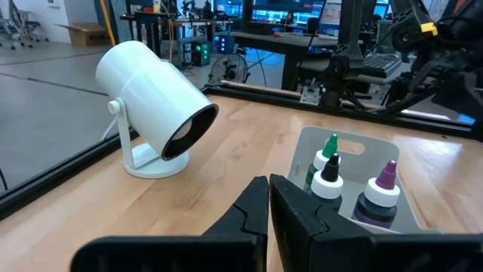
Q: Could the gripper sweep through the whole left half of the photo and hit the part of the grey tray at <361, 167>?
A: no
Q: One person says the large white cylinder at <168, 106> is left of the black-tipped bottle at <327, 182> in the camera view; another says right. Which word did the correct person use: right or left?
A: left
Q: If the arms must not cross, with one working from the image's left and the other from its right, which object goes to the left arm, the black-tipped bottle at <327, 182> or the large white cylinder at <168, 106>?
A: the large white cylinder
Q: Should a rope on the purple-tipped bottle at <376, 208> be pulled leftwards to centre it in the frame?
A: yes
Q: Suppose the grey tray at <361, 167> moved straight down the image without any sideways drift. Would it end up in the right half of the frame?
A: yes
